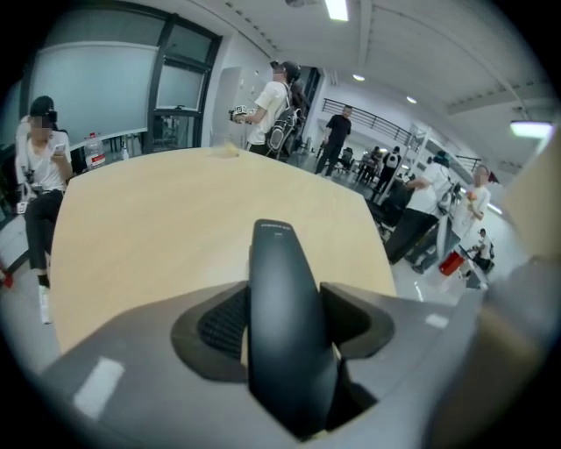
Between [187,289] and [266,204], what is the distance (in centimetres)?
23.0

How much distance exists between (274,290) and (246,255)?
9.8 centimetres

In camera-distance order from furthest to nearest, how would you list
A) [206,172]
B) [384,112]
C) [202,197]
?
[384,112]
[206,172]
[202,197]

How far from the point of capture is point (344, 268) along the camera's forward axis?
199 millimetres

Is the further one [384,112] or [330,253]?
[384,112]

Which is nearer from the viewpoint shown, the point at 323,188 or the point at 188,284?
the point at 188,284

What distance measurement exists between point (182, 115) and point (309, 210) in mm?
2456

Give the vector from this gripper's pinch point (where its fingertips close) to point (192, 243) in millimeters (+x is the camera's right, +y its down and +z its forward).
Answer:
(-132, -20, 51)

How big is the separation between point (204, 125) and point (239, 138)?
0.66 meters

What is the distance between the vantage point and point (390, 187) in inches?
82.57

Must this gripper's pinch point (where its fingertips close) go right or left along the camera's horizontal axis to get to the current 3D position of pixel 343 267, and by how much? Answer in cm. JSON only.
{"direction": "right", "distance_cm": 9.3}

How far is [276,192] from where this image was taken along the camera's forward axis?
37.9cm

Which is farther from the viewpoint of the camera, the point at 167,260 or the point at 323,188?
the point at 323,188

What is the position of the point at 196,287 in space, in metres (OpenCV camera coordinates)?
(-0.091, 0.073, 0.118)

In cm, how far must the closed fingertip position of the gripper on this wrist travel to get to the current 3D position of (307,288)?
2.3

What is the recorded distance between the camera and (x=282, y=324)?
66 mm

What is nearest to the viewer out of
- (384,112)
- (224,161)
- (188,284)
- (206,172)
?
(188,284)

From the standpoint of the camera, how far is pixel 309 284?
0.09m

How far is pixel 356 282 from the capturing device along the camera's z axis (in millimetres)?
180

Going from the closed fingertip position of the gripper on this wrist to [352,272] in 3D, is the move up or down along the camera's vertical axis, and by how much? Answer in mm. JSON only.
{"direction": "down", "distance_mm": 35}

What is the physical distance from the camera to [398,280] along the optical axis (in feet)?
4.17

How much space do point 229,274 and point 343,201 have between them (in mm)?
489

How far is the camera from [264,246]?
11.1 centimetres

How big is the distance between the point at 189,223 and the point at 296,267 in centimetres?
18.6

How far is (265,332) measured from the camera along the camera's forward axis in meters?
0.06

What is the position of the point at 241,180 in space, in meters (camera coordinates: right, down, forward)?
(-0.125, -0.120, 0.387)

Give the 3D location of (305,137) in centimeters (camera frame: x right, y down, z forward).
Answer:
(107.9, -383.6, 555.8)
